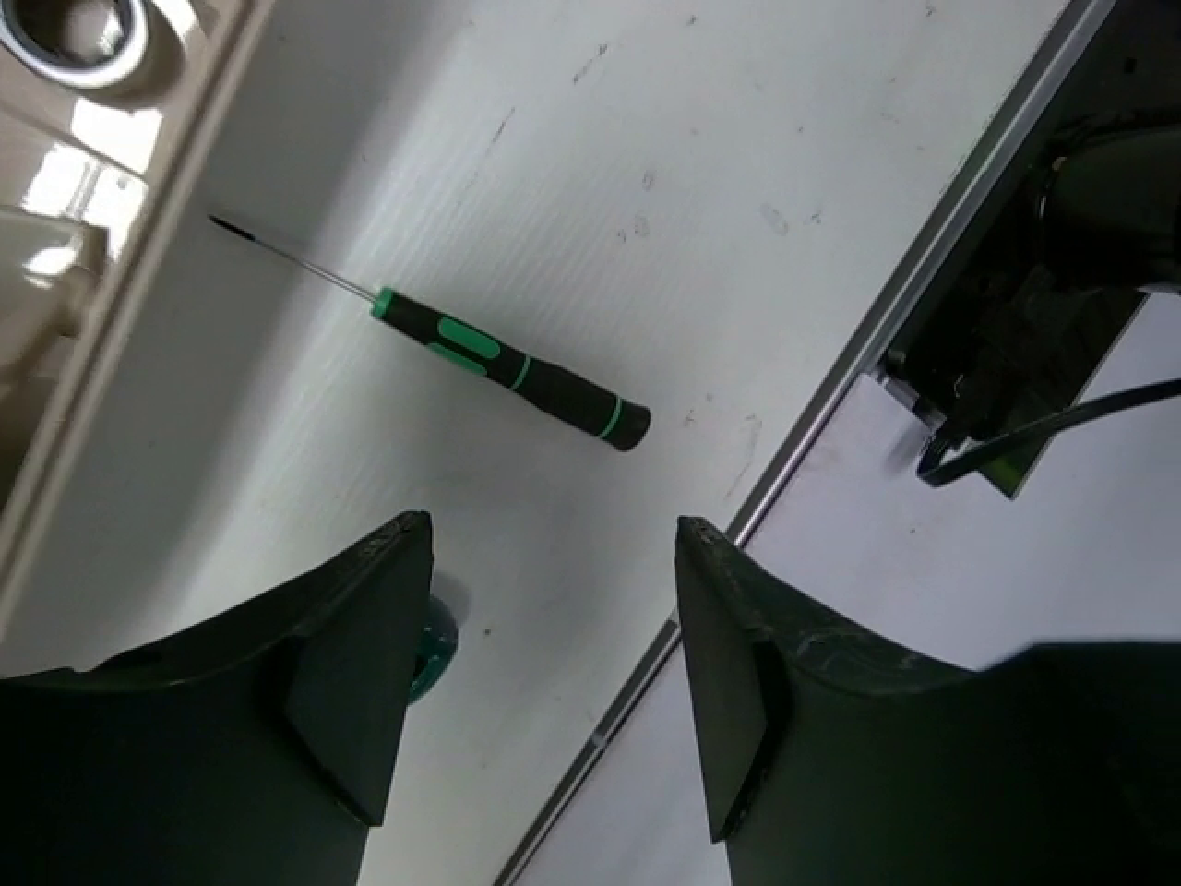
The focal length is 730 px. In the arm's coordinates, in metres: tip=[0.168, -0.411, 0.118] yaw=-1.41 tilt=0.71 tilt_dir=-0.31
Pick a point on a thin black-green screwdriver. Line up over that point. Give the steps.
Thin black-green screwdriver: at (499, 370)
Spot straight below the gripper: (449, 423)
Error right in the image ≈ 0.015 m
Error up in the image ≈ 0.019 m
Image right, in the arm's axes = (cos(yaw), sin(yaw)) = (cos(-1.41), sin(-1.41)) = (0.160, -0.987)
Image up, in the arm's axes = (-sin(yaw), cos(yaw)) = (0.987, 0.160)
Move = error right * image right + error up * image up = 0.015 * (0.160, -0.987) + 0.019 * (0.987, 0.160) = (0.021, -0.012) m
Target = tip + move = (0.168, -0.411) + (0.021, -0.012) = (0.189, -0.423) m
Distance to move = sqrt(0.021^2 + (-0.012)^2) = 0.024 m
Lined up before the move (within 0.02 m)? 0.024 >= 0.02, so no
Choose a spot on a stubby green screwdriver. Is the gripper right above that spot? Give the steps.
Stubby green screwdriver: at (436, 656)
Spot straight below the gripper: (449, 423)
Error right in the image ≈ -0.013 m
Error up in the image ≈ -0.071 m
Image right, in the arm's axes = (cos(yaw), sin(yaw)) = (cos(-1.41), sin(-1.41)) = (0.160, -0.987)
Image up, in the arm's axes = (-sin(yaw), cos(yaw)) = (0.987, 0.160)
Move = error right * image right + error up * image up = -0.013 * (0.160, -0.987) + (-0.071) * (0.987, 0.160) = (-0.072, 0.001) m
Target = tip + move = (0.168, -0.411) + (-0.072, 0.001) = (0.096, -0.410) m
Distance to move = sqrt((-0.072)^2 + 0.001^2) = 0.072 m
Lined up (within 0.02 m)? 0.072 >= 0.02, so no
